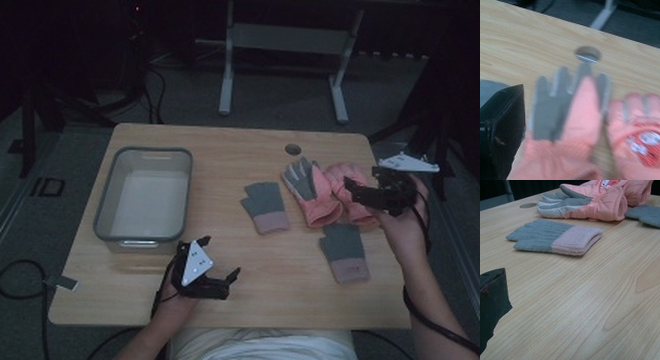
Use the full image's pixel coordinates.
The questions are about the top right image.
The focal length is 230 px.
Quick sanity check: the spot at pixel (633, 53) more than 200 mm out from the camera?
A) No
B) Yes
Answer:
B
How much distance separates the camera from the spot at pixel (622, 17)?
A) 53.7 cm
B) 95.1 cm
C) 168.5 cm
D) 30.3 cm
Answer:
C
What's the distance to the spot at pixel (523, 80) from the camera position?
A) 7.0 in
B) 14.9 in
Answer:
B
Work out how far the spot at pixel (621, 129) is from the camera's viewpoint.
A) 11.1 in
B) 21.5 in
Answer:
A
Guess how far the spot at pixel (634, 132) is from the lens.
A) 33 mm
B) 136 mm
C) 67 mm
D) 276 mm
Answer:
D
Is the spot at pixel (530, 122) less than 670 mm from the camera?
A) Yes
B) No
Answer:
A
